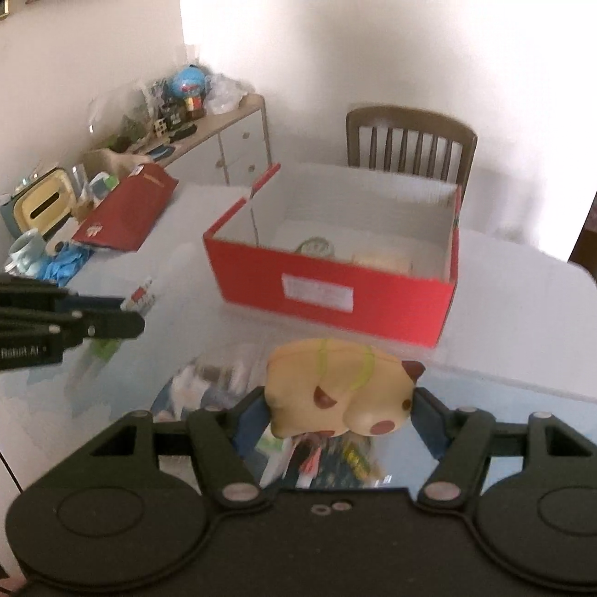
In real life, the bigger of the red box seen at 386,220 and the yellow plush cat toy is the red box.
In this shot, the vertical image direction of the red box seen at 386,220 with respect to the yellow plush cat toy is up.
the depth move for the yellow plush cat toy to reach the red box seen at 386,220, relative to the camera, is farther
